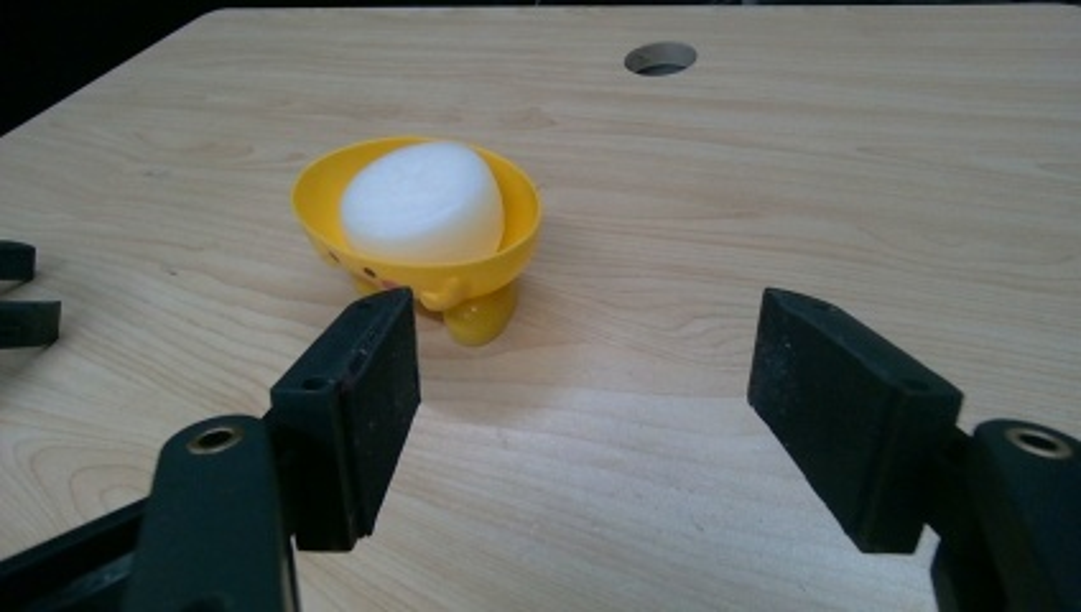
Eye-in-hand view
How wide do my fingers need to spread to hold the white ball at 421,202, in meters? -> Something like 0.064 meters.
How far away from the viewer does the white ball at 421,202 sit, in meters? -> 0.216 meters from the camera.
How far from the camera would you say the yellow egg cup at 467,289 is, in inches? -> About 8.3 inches from the camera.
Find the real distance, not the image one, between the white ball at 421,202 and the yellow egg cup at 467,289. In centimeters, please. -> It comes to 3.9 centimeters.
